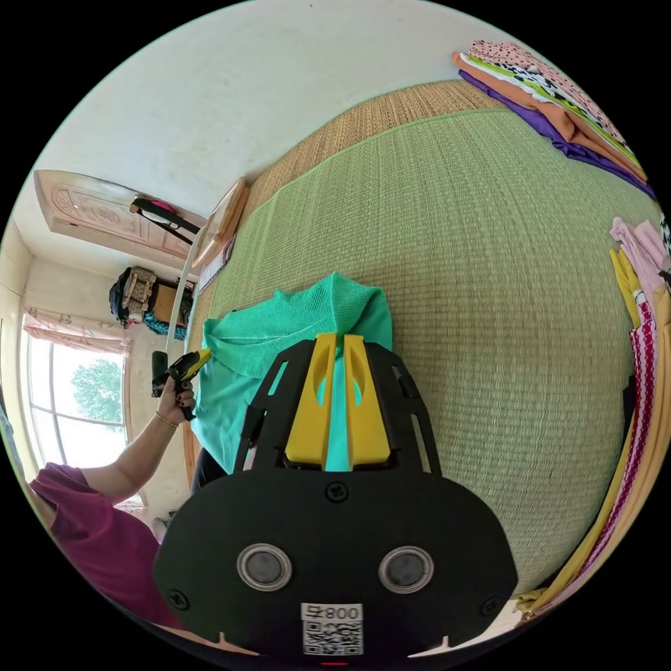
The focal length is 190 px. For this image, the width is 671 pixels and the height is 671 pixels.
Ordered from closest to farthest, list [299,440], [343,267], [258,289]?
[299,440], [343,267], [258,289]

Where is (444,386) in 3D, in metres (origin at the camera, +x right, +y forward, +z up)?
(0.090, 0.150, -0.039)

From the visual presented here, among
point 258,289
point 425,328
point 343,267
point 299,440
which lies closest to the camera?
point 299,440

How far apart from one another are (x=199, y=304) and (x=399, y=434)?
34.19 inches

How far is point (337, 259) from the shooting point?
25.0 centimetres

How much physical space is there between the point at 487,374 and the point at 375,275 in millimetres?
152

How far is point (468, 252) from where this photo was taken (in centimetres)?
15.1

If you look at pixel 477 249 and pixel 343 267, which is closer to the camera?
pixel 477 249

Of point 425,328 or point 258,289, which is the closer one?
point 425,328

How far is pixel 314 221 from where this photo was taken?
0.963ft

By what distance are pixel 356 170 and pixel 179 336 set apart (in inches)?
94.19

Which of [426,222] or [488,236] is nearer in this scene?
[488,236]

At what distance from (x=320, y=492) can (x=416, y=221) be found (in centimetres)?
24.6

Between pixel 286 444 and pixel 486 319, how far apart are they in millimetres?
170

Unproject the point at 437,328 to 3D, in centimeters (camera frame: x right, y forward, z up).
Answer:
(8.8, 16.2, 1.0)

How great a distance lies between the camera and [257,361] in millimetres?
291

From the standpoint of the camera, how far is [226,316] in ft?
1.373

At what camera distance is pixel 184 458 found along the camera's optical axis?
76.75 inches

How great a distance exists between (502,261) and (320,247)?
0.238 m

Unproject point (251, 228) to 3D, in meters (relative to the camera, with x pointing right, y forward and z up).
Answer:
(-0.246, 0.469, 0.316)

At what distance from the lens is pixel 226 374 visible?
356mm

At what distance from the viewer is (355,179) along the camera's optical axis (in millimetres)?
257

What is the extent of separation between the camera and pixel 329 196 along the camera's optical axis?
0.283 metres
